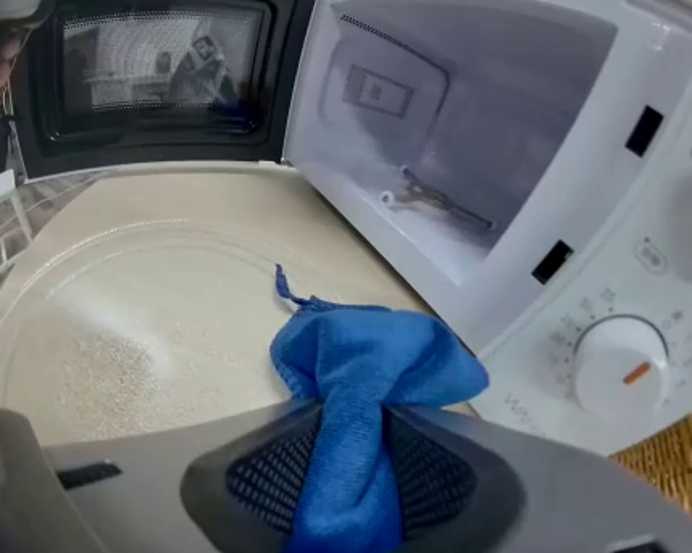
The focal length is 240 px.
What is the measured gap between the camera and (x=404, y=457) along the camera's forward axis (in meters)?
0.086

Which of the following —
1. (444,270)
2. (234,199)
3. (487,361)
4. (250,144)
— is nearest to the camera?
(487,361)

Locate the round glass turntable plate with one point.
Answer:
(142, 320)

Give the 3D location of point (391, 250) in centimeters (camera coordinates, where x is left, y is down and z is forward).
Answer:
(-4.0, -2.3, 21.1)

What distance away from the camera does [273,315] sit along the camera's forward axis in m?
0.160

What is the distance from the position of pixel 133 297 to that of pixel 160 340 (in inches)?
1.70

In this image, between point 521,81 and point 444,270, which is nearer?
point 444,270

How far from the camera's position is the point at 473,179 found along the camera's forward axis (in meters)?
0.355

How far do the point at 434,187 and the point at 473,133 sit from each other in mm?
144

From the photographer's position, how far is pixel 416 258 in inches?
7.52

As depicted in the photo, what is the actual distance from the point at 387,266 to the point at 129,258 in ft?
0.734

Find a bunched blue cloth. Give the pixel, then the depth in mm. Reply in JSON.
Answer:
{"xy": [357, 384], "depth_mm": 103}

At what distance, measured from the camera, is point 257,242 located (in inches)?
8.29

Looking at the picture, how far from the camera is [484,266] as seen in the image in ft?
0.473

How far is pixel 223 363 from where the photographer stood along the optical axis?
0.125m

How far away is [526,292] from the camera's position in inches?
4.78

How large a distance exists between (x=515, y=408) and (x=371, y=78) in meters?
0.425

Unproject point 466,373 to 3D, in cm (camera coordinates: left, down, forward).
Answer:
(-6.0, 4.8, 10.8)

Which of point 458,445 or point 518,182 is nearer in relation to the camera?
point 458,445
